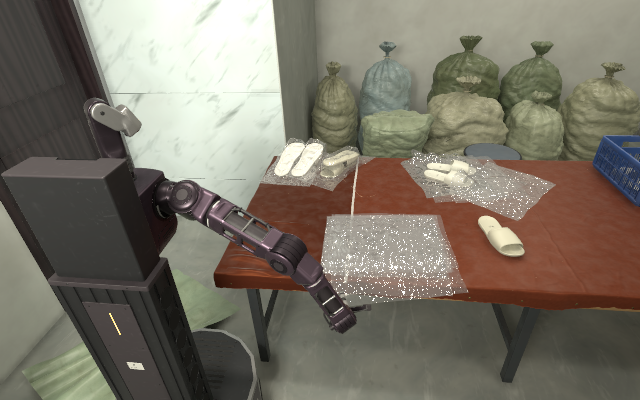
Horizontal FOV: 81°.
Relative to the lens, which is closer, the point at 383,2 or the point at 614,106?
the point at 614,106

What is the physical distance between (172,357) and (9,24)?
1.82m

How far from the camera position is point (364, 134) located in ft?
9.16

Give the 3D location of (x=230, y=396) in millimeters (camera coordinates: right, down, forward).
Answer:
(-325, 715, 1359)

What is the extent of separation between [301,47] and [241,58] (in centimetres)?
84.9

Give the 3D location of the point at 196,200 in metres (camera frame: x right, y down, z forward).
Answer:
(-0.324, 0.001, 0.981)

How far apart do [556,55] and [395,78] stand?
1638 mm

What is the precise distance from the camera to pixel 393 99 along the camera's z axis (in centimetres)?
312.8

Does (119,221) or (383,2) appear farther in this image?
(383,2)

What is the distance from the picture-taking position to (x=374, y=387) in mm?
1621

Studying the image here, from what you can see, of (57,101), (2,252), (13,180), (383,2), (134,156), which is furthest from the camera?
(383,2)

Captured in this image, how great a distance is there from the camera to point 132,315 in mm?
952

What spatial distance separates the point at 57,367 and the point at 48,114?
1.30 m

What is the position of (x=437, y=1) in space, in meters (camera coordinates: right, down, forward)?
(1.045, -1.766, 3.324)

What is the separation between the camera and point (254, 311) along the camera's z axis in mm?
1566

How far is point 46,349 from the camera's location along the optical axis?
1854 mm

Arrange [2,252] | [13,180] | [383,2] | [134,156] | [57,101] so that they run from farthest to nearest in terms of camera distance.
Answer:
[383,2] → [134,156] → [57,101] → [2,252] → [13,180]

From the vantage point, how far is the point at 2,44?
1.75 meters

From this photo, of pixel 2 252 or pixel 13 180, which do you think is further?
pixel 2 252

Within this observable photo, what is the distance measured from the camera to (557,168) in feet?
6.37

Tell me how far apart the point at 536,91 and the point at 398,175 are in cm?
181.2

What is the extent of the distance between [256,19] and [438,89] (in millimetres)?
1954

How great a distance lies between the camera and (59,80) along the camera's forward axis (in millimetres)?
2079
